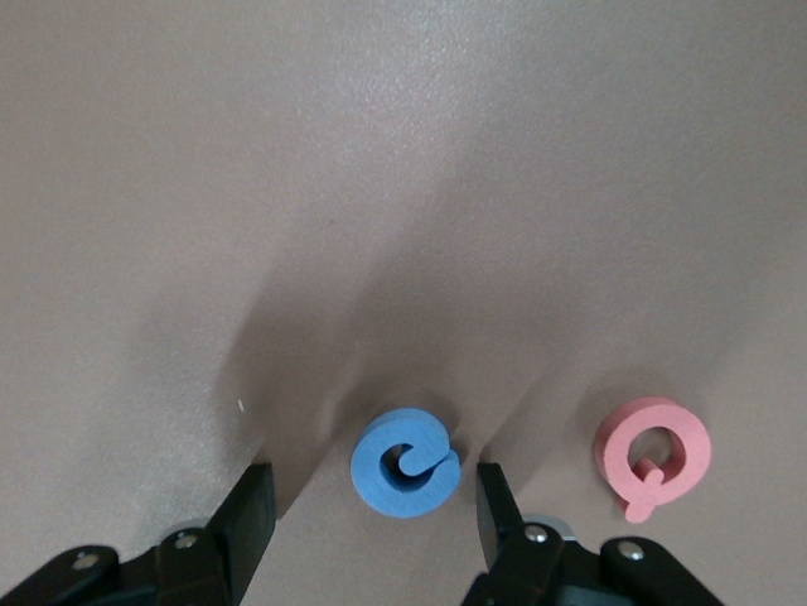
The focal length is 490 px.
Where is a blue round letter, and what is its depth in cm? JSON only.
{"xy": [404, 462], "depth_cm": 14.5}
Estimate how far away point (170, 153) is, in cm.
13.5
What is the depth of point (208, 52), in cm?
13.1
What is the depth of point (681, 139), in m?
0.14
